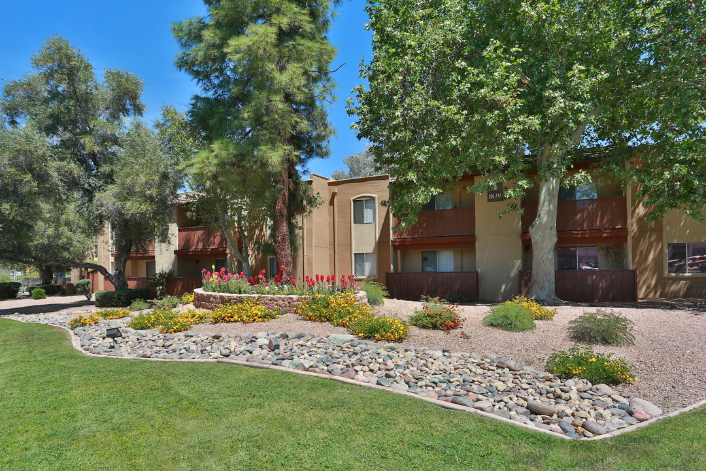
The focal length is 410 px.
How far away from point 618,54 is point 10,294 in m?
40.0

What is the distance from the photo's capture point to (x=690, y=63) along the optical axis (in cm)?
1306

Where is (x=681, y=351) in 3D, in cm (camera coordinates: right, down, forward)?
(660, 233, 817)

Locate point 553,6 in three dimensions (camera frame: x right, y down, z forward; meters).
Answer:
(6.51, -7.44, 13.20)

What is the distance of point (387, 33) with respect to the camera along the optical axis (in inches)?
601

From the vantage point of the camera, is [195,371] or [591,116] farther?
[591,116]

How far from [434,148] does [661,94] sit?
805 centimetres

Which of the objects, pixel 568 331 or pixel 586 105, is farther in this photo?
pixel 586 105

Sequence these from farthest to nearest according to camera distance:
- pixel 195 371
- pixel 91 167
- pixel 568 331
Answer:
pixel 91 167
pixel 568 331
pixel 195 371

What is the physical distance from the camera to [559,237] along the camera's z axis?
58.4ft

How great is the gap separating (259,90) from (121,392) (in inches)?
521

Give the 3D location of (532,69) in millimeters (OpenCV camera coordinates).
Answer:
(6520, -6021, 14773)

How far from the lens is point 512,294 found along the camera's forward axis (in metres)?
18.5

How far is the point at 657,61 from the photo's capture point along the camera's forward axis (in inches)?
548

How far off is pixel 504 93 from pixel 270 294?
33.1 feet

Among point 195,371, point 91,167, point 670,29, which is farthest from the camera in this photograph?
point 91,167

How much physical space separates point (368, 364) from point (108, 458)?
14.5ft

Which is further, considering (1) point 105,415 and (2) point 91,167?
(2) point 91,167

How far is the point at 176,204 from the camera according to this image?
23.0 metres

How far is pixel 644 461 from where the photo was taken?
429 centimetres

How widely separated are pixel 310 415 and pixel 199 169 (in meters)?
13.3

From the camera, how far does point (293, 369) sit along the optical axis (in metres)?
7.53

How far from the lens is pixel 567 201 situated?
58.2 feet
